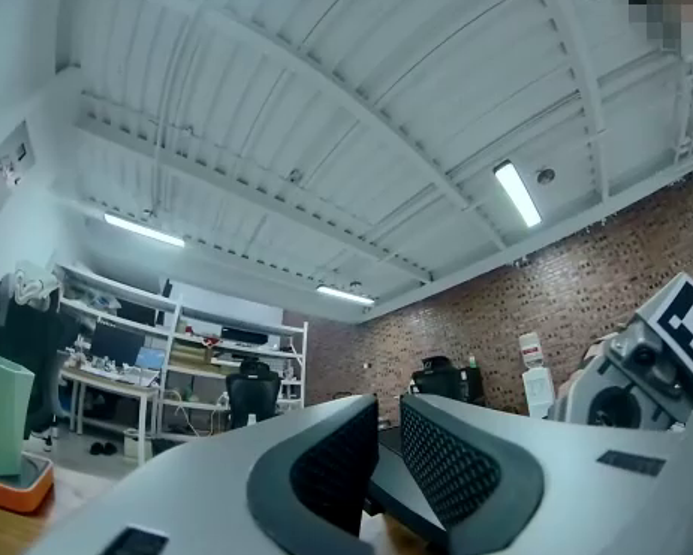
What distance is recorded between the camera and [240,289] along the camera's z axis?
4046 mm

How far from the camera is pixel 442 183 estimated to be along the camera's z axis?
6.912 feet

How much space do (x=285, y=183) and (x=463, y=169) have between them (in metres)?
1.91

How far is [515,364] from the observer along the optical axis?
2.42 meters

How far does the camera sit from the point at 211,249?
3313 millimetres

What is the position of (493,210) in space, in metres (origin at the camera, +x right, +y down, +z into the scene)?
(1.833, -0.893, 2.428)

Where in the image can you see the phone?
(403, 495)

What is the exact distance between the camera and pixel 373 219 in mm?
2840

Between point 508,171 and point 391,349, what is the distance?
12.356ft

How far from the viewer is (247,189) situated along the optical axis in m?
2.40

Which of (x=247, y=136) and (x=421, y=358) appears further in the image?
(x=421, y=358)

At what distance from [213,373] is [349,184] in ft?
9.24

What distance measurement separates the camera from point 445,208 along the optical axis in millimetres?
2545

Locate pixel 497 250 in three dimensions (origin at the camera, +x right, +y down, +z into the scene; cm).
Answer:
(243.3, -46.5, 313.4)

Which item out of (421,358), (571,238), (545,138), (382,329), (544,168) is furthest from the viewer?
(382,329)

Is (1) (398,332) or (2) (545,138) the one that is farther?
(1) (398,332)

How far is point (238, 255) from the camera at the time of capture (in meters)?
3.54

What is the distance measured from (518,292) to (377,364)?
3117mm
